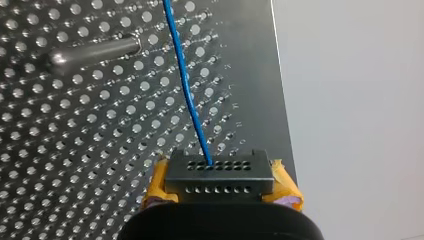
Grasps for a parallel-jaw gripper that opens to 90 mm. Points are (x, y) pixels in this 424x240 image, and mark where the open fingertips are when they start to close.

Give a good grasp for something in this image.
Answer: [[60, 88], [104, 27]]

